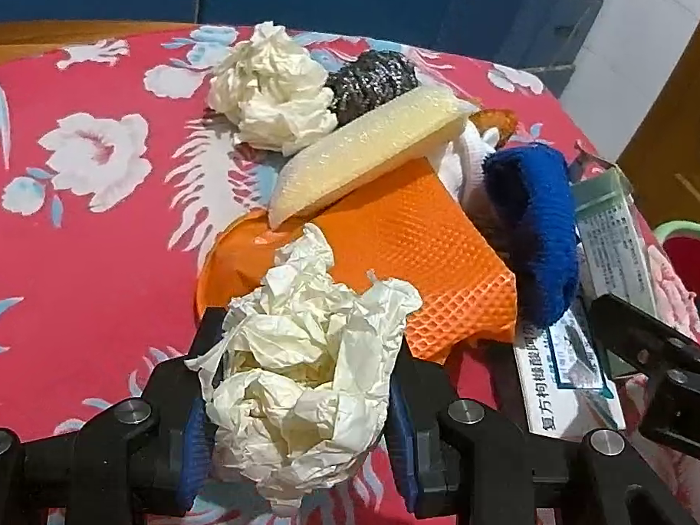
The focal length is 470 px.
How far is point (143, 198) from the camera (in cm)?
20.5
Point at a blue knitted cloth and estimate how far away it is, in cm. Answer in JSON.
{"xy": [526, 181], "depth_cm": 15.4}
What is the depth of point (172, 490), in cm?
6.1
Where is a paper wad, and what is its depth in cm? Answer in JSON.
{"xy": [308, 350], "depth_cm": 9.2}
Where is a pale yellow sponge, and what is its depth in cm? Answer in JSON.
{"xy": [423, 119], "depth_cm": 17.4}
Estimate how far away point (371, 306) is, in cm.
10.1
